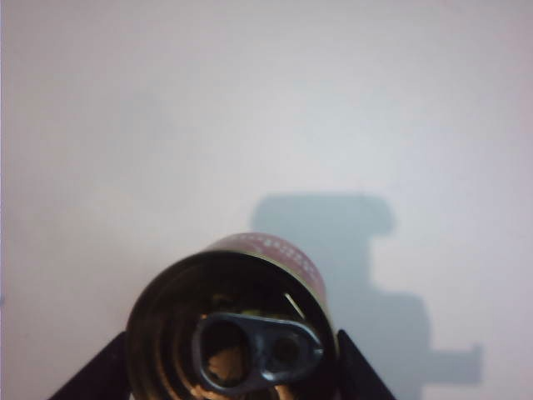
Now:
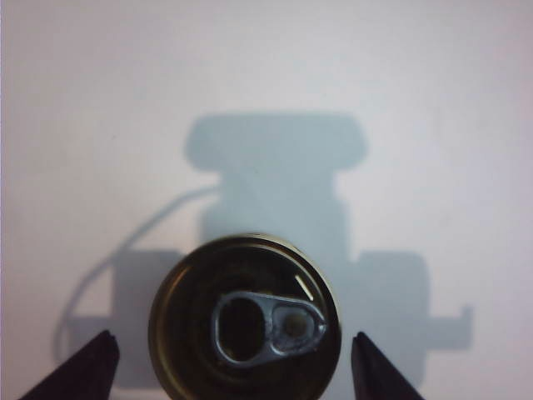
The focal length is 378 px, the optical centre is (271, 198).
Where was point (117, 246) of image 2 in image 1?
[130, 300]
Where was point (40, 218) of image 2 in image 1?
[76, 283]
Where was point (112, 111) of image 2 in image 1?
[129, 202]
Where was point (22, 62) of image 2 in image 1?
[68, 173]
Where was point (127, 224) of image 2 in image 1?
[137, 283]
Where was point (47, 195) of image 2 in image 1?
[82, 265]
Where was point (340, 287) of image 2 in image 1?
hidden
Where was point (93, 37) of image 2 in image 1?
[117, 153]
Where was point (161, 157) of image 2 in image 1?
[162, 232]
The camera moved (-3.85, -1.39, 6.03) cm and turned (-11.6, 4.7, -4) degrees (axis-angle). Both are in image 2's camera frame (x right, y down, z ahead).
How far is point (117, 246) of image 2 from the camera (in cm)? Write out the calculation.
Same point in image 1: (130, 300)
Lens distortion: small
Corrected for the turn = (130, 300) rotated by (11.6, -4.7, 4) degrees = (94, 212)
Shift in y = 212 - 246 = -34 px
Pixels from centre = 212 - 198 = 14 px
Depth = (focal length * move down - pixels from centre * move ahead) / shift = (378 * (-1.39) - 14 * 6.03) / (-34) = (-525.42 - 84.42) / (-34) = -609.84 / (-34) = 17.9 cm
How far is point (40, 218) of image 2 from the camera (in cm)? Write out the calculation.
Same point in image 1: (76, 283)
Lens distortion: small
Corrected for the turn = (76, 283) rotated by (11.6, -4.7, 4) degrees = (37, 192)
Shift in y = 192 - 218 = -26 px
Pixels from centre = 192 - 198 = -6 px
Depth = (focal length * move down - pixels from centre * move ahead) / shift = (378 * (-1.39) - (-6) * 6.03) / (-26) = (-525.42 - (-36.18)) / (-26) = -489.24 / (-26) = 18.8 cm
